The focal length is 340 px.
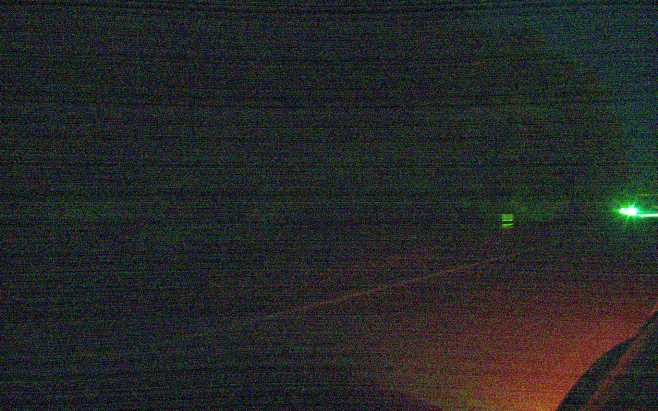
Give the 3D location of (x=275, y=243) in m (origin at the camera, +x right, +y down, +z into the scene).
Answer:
(-1.10, 0.91, 7.66)

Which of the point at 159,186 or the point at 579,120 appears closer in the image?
the point at 159,186

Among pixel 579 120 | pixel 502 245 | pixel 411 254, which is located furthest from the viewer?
pixel 579 120

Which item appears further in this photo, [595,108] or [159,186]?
[595,108]

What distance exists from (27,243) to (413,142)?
1403 cm

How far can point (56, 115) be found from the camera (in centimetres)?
603

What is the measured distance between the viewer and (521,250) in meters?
10.4

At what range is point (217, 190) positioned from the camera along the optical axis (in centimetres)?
788

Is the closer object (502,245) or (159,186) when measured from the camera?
(159,186)

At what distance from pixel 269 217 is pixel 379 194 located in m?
7.87

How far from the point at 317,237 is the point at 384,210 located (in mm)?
3844

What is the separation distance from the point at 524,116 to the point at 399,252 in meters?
11.9

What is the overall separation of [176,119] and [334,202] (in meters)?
4.87

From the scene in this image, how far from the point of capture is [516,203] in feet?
64.2

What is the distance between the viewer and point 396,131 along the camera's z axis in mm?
16225

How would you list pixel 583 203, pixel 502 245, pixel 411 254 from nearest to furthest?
1. pixel 411 254
2. pixel 502 245
3. pixel 583 203

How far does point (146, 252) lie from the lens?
6.37m

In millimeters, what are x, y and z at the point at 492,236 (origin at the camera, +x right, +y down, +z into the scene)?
(5848, 1162, 11874)

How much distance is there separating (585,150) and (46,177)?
30.5 meters

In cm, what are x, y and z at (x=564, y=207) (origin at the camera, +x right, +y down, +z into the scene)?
(1949, 49, 2758)

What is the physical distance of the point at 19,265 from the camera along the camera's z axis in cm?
469

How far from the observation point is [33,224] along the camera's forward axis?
18.0 ft

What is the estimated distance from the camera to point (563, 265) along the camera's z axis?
796cm
